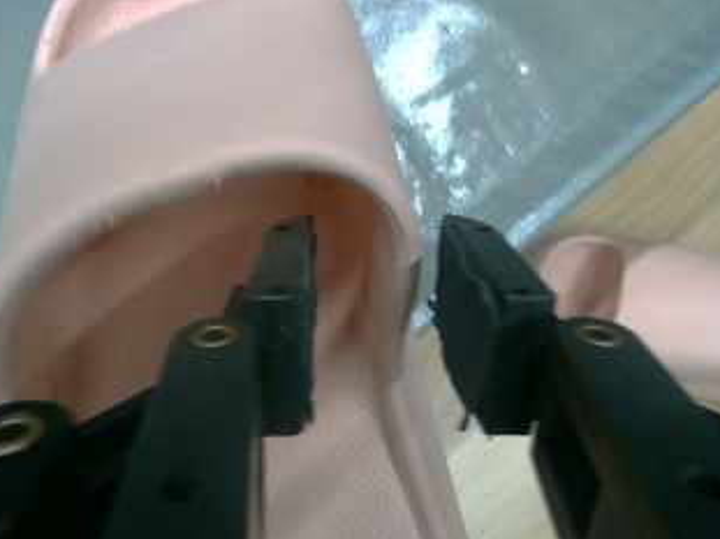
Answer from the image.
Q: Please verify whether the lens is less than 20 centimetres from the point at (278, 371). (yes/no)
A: Yes
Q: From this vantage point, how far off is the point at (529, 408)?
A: It's 8.8 centimetres away.
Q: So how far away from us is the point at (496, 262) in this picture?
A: The camera is 9.3 centimetres from the point at (496, 262).
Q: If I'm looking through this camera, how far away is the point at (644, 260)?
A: Looks like 31.9 centimetres.
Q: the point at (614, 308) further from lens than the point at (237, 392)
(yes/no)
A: Yes
